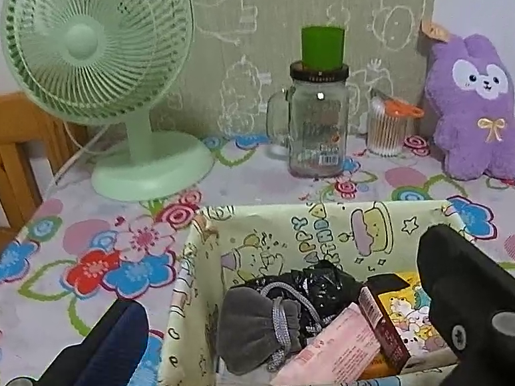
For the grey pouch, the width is five centimetres.
